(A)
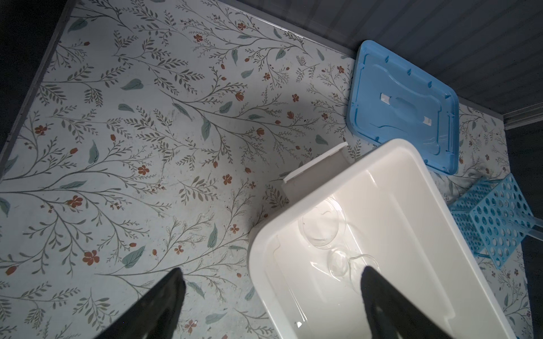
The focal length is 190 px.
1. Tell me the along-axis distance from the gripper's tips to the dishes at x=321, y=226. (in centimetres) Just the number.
21.9
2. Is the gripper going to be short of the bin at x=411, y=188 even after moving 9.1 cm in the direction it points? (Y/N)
Y.
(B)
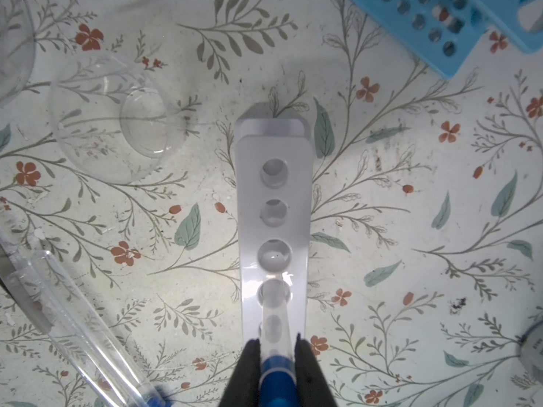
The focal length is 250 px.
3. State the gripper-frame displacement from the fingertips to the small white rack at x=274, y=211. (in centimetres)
0.0 left, 3.2 up, 5.0 forward
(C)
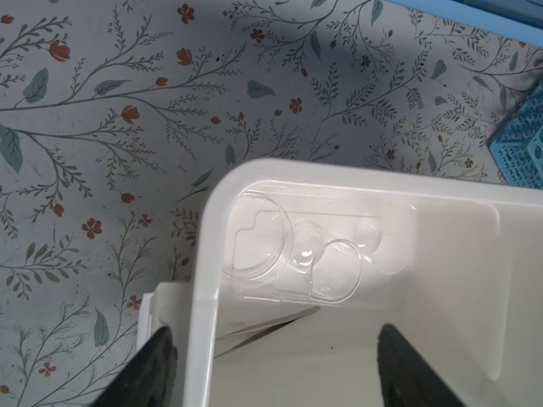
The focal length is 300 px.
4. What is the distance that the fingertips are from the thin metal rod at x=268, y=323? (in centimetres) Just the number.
27.2
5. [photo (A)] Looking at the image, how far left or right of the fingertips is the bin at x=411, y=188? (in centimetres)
18.0 right
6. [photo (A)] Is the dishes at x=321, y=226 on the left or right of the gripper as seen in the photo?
right
